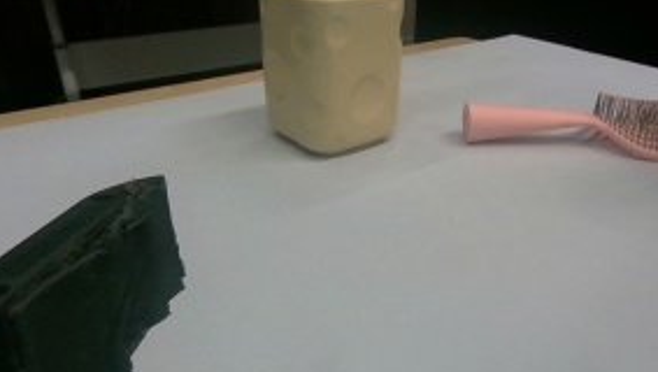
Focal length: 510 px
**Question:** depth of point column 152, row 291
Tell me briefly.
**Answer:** I'd say 8.5 cm.

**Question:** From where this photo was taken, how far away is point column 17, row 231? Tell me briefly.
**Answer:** It's 28.7 cm away.

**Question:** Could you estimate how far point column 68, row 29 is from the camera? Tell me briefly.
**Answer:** The camera is 172.7 cm from point column 68, row 29.

